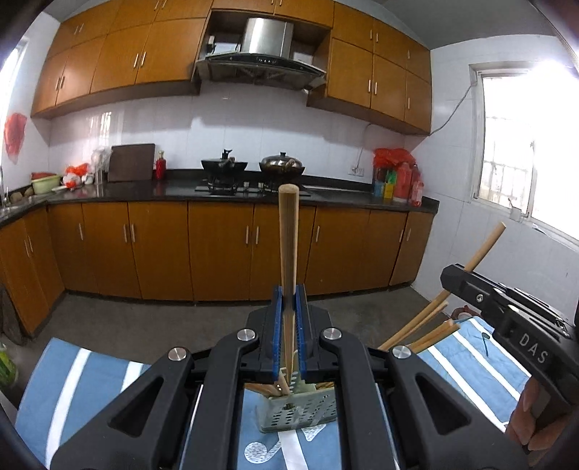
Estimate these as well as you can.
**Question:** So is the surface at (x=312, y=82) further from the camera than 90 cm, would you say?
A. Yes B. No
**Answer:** A

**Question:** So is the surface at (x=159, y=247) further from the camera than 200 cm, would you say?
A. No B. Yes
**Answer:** A

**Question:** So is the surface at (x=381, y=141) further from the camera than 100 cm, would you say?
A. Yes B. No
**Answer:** A

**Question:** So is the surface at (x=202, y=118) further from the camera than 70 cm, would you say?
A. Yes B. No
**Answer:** A

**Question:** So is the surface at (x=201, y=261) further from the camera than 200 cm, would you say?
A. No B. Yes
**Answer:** A

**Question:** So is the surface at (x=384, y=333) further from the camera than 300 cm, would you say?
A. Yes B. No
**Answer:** B

